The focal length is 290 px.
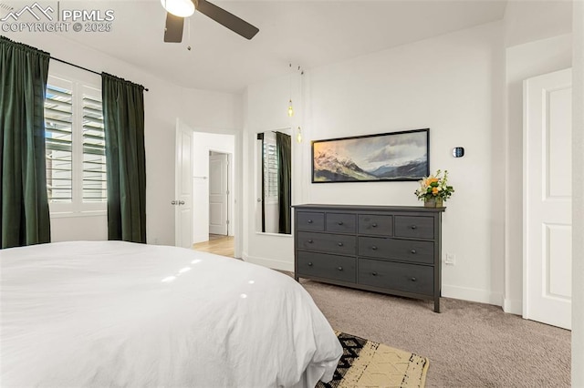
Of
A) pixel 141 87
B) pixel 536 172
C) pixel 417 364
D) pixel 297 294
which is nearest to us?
pixel 297 294

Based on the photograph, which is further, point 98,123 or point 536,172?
point 98,123

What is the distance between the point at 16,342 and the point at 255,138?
12.8 ft

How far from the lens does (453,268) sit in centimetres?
302

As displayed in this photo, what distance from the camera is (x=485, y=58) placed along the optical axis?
2879 millimetres

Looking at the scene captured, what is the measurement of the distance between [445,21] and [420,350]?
298cm

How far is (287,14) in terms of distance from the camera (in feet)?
8.80

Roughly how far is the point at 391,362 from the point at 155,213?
349 centimetres

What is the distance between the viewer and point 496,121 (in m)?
2.82

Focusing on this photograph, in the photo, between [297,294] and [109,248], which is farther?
[109,248]

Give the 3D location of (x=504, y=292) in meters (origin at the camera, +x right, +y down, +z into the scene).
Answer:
(2.02, 0.94, 2.75)

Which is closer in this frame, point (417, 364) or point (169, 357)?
point (169, 357)

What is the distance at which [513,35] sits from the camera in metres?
2.55

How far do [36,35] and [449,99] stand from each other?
4230mm

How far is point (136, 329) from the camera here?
840 mm

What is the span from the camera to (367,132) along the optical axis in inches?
138

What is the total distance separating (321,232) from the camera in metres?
3.24

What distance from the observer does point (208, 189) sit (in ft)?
22.6

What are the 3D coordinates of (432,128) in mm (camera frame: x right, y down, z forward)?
(1522, -704, 3115)

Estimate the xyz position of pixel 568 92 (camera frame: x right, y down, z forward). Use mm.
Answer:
(2249, -826, 2344)

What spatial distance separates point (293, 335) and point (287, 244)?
2883 mm

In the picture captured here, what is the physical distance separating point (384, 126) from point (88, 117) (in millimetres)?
3389

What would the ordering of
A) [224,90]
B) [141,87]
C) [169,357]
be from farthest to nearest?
[224,90] → [141,87] → [169,357]
